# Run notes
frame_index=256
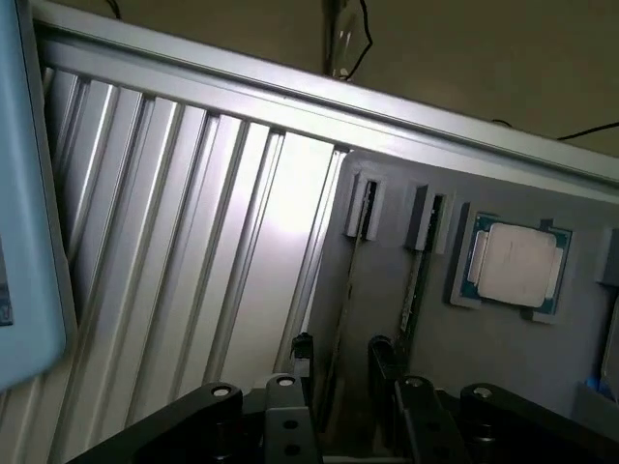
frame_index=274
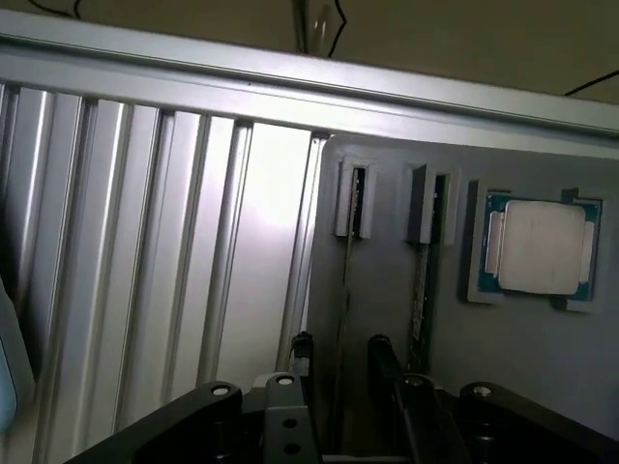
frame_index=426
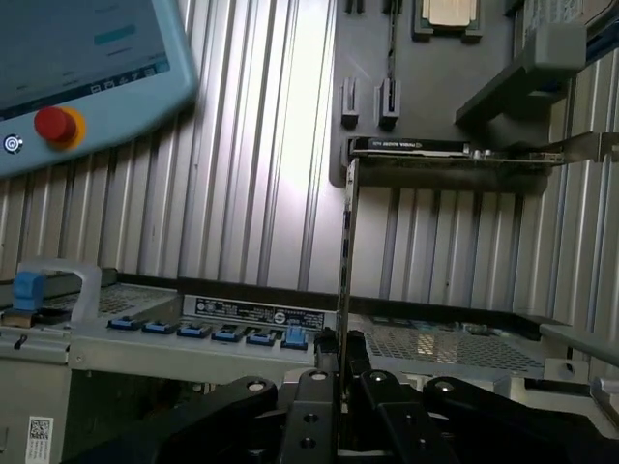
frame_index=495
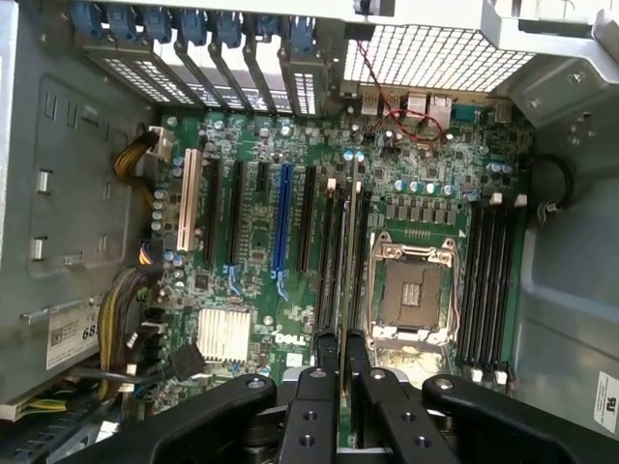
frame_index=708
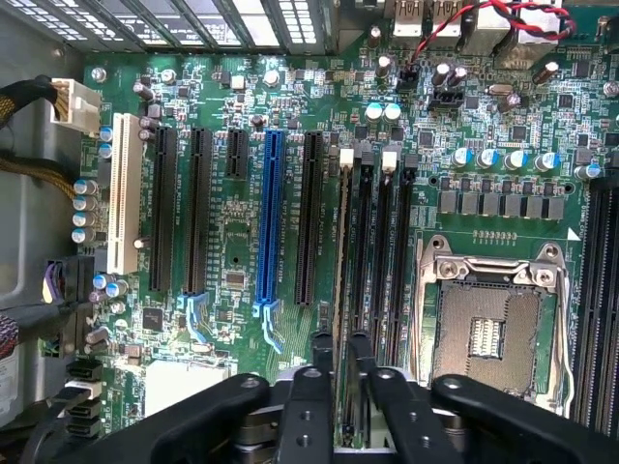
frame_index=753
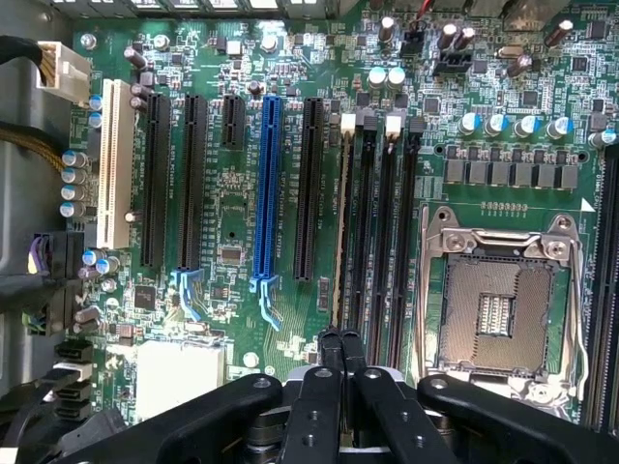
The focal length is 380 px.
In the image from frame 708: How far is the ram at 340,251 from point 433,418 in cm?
Somewhere around 12.3 cm.
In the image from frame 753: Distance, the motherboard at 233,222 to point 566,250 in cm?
Just about 16.3 cm.
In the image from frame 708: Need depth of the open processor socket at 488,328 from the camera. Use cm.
The depth is 19.4 cm.
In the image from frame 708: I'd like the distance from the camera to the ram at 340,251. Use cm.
Its depth is about 19.9 cm.
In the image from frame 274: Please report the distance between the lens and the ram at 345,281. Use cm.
It's about 18.2 cm away.
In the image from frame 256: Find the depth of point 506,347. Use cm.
The depth is 21.9 cm.
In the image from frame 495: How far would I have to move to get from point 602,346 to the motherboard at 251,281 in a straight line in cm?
They're about 25.0 cm apart.
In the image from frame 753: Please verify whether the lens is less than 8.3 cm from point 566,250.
nope
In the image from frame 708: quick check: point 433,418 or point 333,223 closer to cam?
point 433,418
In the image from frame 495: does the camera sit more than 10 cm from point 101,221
yep
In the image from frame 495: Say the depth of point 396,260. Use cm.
32.4 cm.
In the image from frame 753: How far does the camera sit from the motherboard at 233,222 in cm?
Looks like 20.0 cm.
